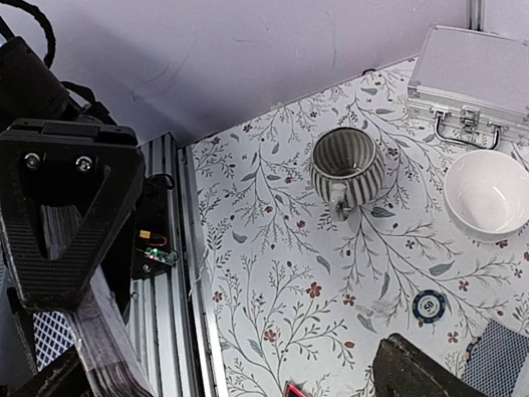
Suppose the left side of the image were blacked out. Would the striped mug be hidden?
no

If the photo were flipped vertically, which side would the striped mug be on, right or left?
right

